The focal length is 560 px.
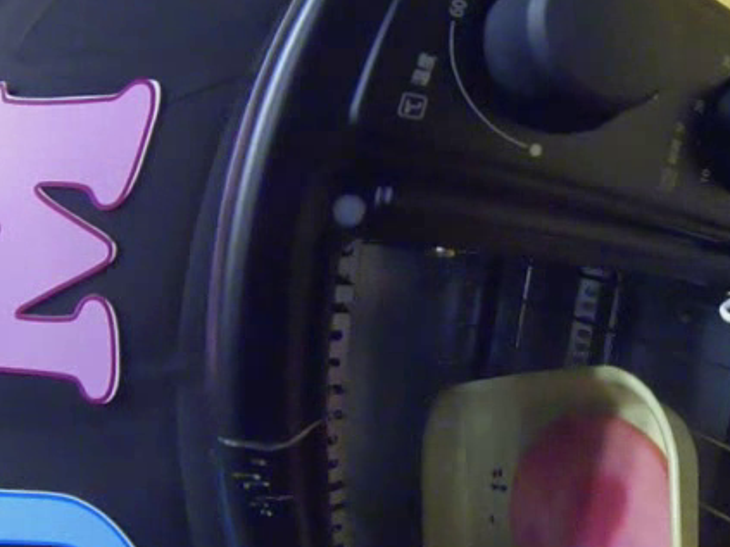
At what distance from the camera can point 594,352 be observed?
205 millimetres

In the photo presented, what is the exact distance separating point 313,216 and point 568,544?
0.455ft

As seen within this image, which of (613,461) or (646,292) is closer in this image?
(613,461)

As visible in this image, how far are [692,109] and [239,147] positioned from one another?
9.6cm

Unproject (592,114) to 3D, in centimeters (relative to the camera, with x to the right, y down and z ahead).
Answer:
(3.8, -3.4, 9.4)

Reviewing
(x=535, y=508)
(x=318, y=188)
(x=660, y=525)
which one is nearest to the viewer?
(x=318, y=188)

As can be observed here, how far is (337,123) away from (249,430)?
2.38 inches

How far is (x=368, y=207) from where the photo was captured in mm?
100

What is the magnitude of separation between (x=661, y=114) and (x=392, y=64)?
6.1 centimetres

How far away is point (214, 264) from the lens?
98 mm

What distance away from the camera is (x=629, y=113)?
4.12 inches

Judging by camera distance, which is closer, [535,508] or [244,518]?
[244,518]

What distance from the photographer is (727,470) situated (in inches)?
5.69

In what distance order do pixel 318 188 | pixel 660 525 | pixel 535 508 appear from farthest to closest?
pixel 535 508
pixel 660 525
pixel 318 188

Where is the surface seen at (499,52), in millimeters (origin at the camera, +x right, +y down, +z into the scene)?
(19, -45, 93)

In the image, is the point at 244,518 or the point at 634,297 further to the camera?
the point at 634,297

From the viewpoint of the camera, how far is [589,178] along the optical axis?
10.5cm

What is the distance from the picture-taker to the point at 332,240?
0.099 m

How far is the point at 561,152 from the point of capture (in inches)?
4.04

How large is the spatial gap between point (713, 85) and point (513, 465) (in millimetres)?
150

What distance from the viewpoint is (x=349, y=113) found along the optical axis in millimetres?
92

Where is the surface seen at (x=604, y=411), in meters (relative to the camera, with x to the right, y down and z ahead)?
(0.069, 0.047, 0.150)
